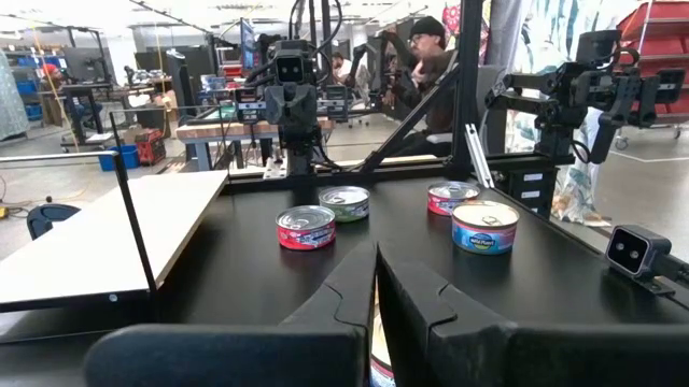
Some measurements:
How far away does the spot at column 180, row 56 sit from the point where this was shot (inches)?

It's about 93.4 inches away.

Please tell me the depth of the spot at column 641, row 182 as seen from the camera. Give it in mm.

About 2693 millimetres.

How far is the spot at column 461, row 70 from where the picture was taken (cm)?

Around 71.1 centimetres.

